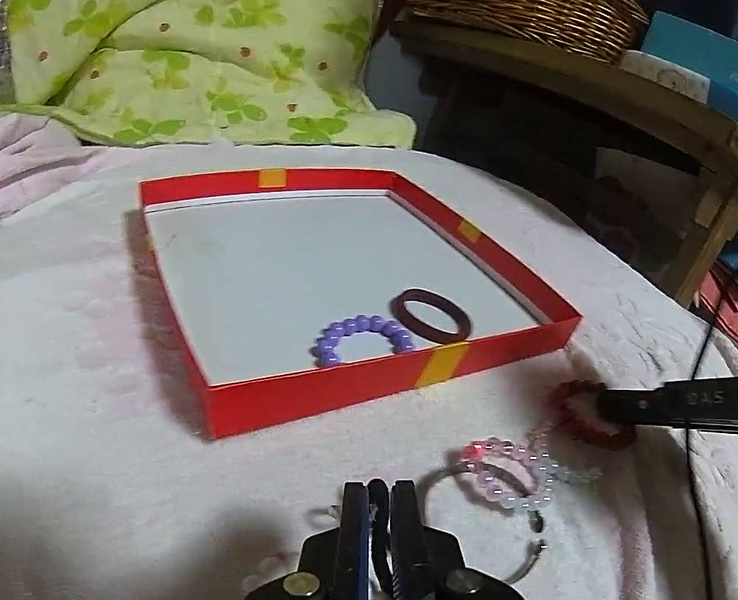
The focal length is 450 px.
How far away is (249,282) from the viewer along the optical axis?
290 mm

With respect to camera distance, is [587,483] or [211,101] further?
[211,101]

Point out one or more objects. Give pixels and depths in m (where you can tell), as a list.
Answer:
- black band (385,566)
- pale blanket (4,426): 0.165 m

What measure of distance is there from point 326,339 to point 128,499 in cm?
13.2

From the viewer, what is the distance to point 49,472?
6.06 inches

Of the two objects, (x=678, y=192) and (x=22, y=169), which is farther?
(x=678, y=192)

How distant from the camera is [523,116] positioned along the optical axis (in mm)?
1035

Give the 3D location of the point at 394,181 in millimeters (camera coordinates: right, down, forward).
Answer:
(27, -128, 478)

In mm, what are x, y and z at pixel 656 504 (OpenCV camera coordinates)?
(170, 112, 205)

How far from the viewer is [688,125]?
0.43 m

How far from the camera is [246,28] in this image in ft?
2.36

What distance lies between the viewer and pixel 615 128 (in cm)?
82.2

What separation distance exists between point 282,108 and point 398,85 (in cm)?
44.9

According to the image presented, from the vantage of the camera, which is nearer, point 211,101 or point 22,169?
point 22,169

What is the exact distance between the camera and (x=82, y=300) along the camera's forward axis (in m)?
0.25

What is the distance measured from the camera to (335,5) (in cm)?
80.7

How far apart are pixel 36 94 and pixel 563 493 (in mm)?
927

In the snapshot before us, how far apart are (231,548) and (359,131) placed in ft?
2.17
